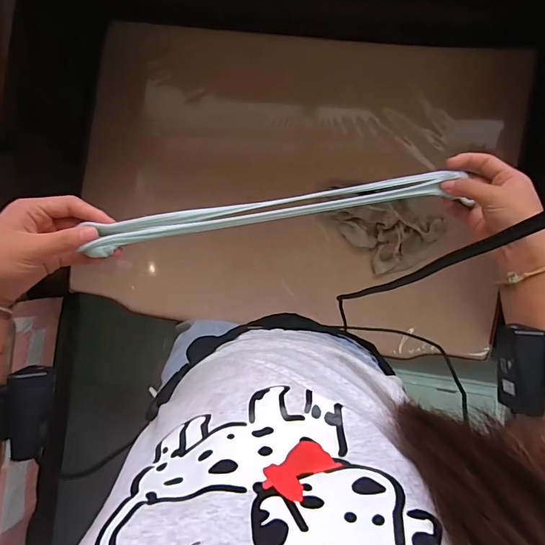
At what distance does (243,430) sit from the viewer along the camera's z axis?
27.4 centimetres

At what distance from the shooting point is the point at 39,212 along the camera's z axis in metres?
0.333

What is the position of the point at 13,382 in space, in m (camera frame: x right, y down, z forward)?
(-0.209, 0.088, 0.323)

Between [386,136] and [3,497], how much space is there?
44.82 inches

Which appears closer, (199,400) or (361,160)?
(199,400)

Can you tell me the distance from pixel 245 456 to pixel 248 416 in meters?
0.039

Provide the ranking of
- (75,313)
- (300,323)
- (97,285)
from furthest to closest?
(75,313), (97,285), (300,323)

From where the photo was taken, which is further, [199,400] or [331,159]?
[331,159]

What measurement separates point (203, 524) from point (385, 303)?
0.701 m

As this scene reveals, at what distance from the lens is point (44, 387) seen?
342mm

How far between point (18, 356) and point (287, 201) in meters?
0.790

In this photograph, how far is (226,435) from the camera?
0.266m

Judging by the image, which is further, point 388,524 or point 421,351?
point 421,351

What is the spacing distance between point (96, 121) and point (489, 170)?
2.695 feet

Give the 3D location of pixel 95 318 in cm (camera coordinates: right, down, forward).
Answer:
(-50.5, 12.9, 114.7)

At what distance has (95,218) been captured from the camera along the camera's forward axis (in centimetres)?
34.7

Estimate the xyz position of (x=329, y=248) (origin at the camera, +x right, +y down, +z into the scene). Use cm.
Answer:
(11.3, -4.9, 81.5)

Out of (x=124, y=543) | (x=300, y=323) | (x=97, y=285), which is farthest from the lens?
(x=97, y=285)

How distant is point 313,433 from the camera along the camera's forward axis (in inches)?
10.66

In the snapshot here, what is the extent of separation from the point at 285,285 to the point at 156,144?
46.6 cm

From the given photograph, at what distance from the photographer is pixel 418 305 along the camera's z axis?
0.830m

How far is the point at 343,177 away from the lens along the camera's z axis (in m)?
0.859

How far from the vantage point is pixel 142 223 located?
0.360m
